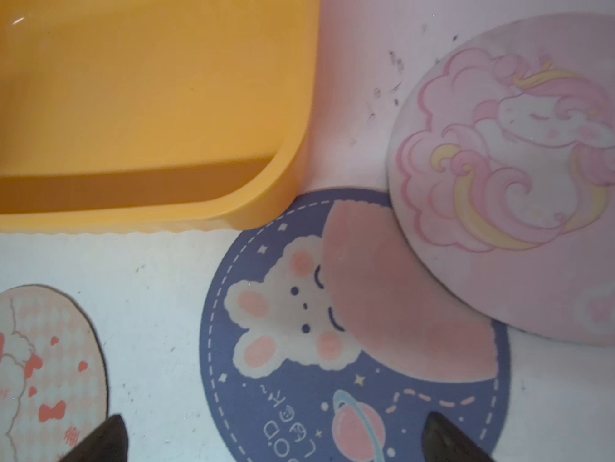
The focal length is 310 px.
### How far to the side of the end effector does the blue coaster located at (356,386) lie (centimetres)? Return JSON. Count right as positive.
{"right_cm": 4.3}

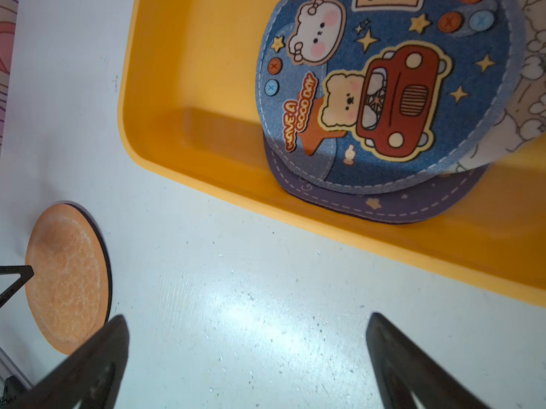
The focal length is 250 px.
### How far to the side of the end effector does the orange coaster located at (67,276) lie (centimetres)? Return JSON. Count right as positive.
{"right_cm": -28.2}

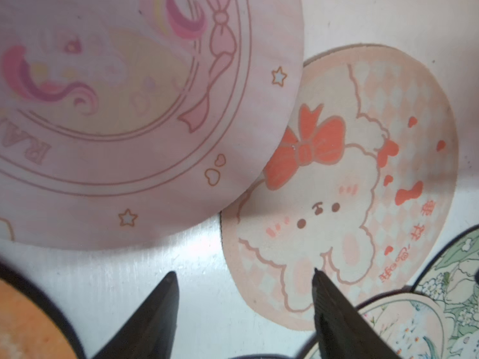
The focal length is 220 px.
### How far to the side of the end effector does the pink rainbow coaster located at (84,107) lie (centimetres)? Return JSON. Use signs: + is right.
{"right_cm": -6.4}

